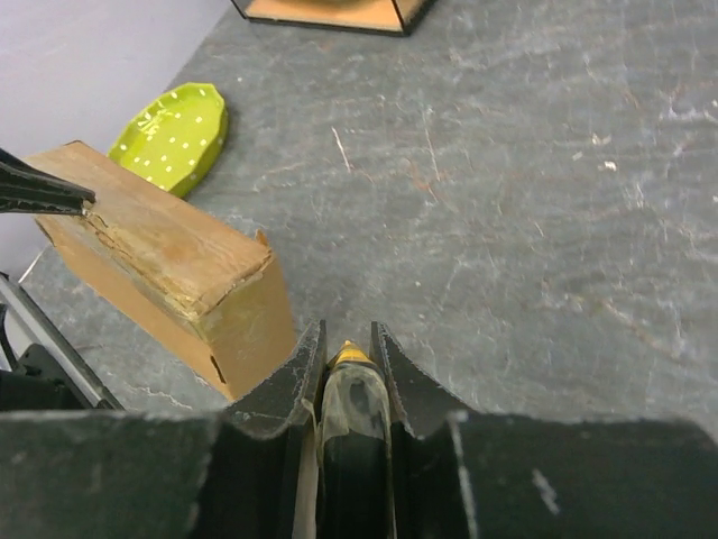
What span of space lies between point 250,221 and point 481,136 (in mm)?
229

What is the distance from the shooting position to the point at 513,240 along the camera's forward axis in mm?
308

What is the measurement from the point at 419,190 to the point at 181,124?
358 mm

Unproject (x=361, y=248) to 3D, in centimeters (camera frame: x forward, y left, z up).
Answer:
(36.1, -0.4, 1.8)

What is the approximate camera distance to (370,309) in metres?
0.33

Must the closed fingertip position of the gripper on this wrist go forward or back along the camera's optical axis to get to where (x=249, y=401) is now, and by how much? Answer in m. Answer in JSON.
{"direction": "back", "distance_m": 0.062}

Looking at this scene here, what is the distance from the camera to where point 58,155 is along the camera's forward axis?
270 millimetres

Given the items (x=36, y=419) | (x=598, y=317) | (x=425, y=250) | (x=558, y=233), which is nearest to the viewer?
(x=36, y=419)

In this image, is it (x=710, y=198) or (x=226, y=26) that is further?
(x=226, y=26)

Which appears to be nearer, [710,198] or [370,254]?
[710,198]

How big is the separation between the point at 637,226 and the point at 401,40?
1.010ft

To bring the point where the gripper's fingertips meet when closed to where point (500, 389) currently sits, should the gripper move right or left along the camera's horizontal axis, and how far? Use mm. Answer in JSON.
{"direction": "right", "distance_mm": 91}

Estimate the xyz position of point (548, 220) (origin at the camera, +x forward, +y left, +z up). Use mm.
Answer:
(303, -133, 35)

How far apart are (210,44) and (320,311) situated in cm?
50.1

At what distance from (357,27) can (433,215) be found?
0.28 m

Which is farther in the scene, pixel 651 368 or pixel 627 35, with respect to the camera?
pixel 627 35

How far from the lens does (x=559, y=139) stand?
1.072 feet

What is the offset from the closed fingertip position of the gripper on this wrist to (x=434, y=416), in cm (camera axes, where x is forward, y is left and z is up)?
(-7.0, -1.6, -0.5)

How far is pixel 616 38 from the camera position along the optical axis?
0.34 meters

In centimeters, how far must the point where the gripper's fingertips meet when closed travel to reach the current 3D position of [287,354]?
13.0

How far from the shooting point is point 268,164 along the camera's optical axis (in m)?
0.46

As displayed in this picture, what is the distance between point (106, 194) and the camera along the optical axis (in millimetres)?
238

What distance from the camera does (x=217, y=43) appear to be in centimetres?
63.3

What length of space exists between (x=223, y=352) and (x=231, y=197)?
281mm

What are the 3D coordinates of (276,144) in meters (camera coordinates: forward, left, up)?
(0.469, 0.086, 0.135)

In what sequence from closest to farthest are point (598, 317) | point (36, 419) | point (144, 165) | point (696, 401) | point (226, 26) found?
point (36, 419)
point (696, 401)
point (598, 317)
point (144, 165)
point (226, 26)

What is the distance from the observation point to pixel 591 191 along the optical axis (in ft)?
0.98
